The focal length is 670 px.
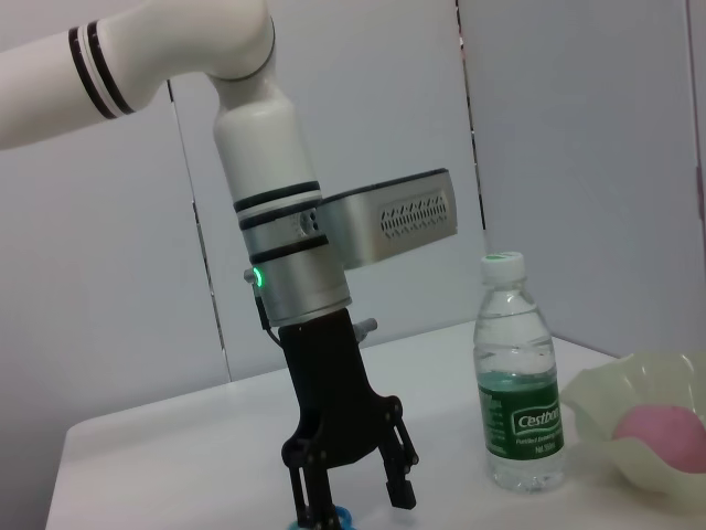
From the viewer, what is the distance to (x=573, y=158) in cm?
76.9

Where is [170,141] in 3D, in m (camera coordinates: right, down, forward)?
(-0.241, -0.158, 0.852)

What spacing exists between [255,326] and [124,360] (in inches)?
6.81

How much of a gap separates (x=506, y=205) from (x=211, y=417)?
1.580 feet

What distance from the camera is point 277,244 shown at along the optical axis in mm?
421

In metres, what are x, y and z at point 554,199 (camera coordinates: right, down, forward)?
(0.237, -0.082, 0.820)

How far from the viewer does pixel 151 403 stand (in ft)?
2.90

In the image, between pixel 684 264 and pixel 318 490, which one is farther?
pixel 684 264

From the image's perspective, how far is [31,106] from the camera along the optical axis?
16.80 inches

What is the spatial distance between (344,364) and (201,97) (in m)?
0.54

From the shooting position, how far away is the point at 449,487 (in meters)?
0.54

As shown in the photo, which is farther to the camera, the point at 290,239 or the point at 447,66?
the point at 447,66

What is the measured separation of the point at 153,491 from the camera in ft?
2.00

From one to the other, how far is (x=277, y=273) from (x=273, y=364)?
53.1cm

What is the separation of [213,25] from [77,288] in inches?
21.38

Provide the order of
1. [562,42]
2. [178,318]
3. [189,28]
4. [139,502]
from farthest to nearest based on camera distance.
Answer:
1. [178,318]
2. [562,42]
3. [139,502]
4. [189,28]

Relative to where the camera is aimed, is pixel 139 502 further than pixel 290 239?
Yes

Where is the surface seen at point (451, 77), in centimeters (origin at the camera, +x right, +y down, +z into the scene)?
(12.8, -26.6, 94.6)

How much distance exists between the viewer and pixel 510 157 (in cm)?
89.2

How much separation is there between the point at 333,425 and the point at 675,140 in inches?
16.75

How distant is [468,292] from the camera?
1.01 metres

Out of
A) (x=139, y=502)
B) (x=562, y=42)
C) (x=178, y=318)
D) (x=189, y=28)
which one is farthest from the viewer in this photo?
(x=178, y=318)

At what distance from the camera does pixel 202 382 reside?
2.968ft
